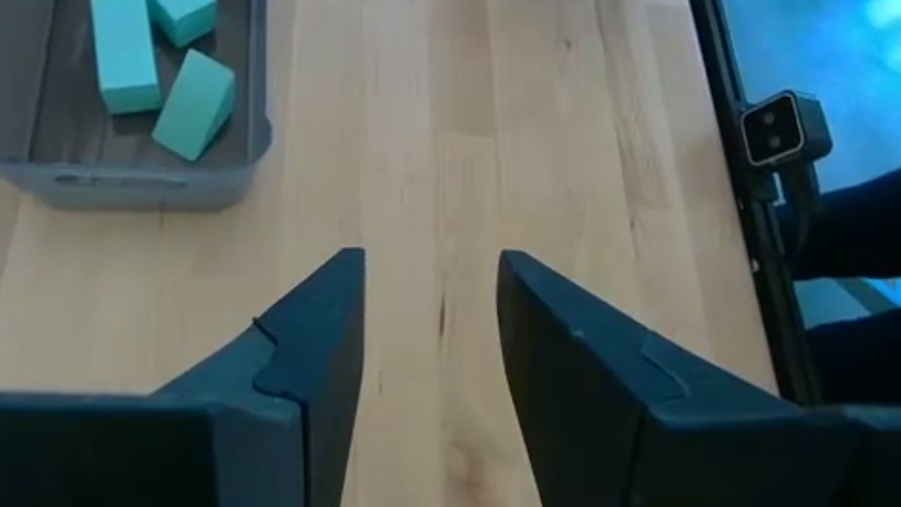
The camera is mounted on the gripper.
- Do you know how wide the small teal block at (x=196, y=111) is? Give it in centimeters.
- approx. 3.3 cm
- distance camera the small teal block at (x=196, y=111)
Give it in centimeters.
- approx. 35.4 cm
- Measure longest side of the small teal block at (x=196, y=111). Give it in centimeters.
- approx. 6.0 cm
